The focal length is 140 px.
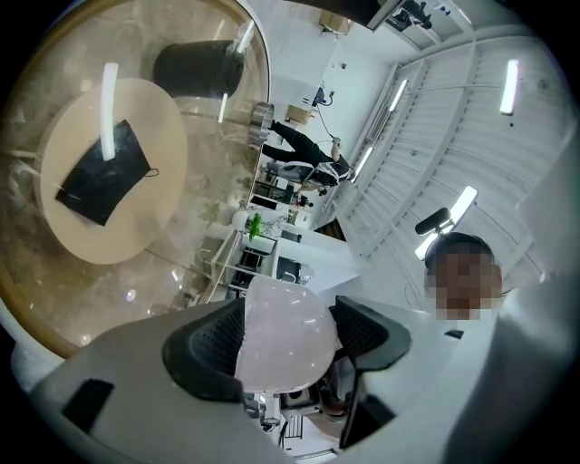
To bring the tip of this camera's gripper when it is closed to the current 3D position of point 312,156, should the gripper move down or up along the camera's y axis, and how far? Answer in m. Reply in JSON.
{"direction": "up", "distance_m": 1.067}

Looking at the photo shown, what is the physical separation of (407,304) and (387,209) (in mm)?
2099

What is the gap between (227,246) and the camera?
1.621ft

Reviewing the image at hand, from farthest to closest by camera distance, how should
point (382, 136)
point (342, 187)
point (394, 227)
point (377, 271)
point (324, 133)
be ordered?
point (342, 187)
point (324, 133)
point (382, 136)
point (377, 271)
point (394, 227)

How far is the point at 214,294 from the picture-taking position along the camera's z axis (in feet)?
4.81

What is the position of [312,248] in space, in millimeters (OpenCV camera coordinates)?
(395, 306, 2493)

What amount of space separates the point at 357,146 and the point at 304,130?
1932mm

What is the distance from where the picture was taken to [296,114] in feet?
11.29

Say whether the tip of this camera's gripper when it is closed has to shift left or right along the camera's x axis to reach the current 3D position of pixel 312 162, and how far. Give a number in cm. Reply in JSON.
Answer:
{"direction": "right", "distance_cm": 28.0}

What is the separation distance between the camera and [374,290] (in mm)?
2298

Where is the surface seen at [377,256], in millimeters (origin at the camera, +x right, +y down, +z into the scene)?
(1931, 552, 2738)

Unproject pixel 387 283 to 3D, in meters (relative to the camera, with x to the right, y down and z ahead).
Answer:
(1.879, 0.995, 2.258)

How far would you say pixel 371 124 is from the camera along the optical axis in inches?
138.66

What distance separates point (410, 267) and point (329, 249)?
1.73 m

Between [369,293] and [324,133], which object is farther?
[324,133]

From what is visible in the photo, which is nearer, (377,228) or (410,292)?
(410,292)

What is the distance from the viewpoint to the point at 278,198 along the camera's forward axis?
11.447 feet

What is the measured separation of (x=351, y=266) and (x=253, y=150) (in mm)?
2740

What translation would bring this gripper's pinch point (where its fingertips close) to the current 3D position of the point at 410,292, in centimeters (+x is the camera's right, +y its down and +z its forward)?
(196.2, 94.2, 162.6)

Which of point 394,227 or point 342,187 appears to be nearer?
point 394,227

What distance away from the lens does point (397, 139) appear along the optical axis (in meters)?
2.75

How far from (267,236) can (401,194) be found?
2952 millimetres

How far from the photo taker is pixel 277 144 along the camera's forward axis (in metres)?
4.24

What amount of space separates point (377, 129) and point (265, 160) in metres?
3.78

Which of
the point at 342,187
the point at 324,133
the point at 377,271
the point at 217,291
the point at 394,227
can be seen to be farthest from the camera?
the point at 342,187

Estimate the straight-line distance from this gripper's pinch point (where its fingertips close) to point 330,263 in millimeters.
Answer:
2567

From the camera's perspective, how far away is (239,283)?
6.511ft
